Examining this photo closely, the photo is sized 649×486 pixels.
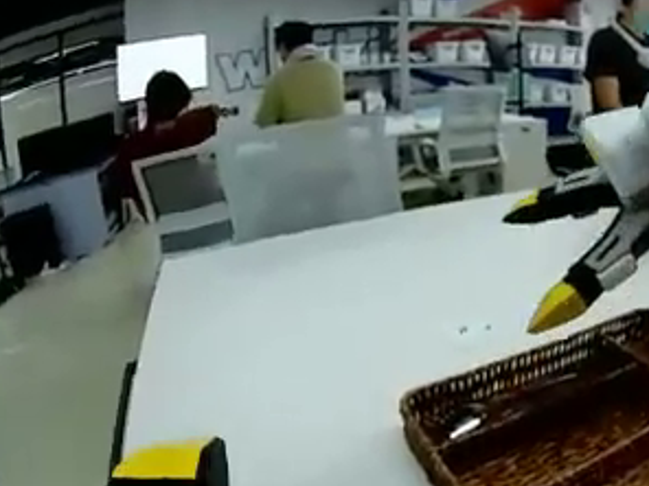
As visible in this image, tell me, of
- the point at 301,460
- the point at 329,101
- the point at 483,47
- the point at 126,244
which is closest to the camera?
the point at 301,460

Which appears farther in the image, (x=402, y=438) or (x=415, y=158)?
(x=415, y=158)

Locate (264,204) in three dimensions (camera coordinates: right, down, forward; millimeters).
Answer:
(-160, -98, 1201)

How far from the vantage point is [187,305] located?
758 millimetres

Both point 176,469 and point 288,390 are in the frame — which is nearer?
point 176,469

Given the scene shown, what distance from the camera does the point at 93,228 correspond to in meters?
3.75

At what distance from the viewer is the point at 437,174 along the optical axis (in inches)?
118.73

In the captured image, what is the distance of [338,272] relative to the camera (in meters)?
0.84

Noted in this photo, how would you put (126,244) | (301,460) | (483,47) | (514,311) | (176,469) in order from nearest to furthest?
(176,469) < (301,460) < (514,311) < (126,244) < (483,47)

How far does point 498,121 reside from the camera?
111.96 inches

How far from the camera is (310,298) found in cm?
74.8

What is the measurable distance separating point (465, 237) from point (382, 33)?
409.5 cm

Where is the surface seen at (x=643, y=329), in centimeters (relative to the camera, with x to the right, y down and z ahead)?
(40.0, 11.5, 48.0)

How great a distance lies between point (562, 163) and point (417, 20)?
323.3cm

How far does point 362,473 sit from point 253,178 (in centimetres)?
90.3

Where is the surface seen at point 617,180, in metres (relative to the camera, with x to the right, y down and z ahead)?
(0.212, -0.048, 0.289)

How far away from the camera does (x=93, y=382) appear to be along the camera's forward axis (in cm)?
198.4

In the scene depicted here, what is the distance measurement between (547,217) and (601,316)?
0.30 metres

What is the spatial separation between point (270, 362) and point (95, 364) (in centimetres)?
198.0

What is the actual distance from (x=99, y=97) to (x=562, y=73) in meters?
5.11

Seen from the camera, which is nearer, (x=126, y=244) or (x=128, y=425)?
(x=128, y=425)

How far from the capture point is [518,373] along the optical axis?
45.8 centimetres

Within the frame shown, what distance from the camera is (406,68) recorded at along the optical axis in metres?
4.47
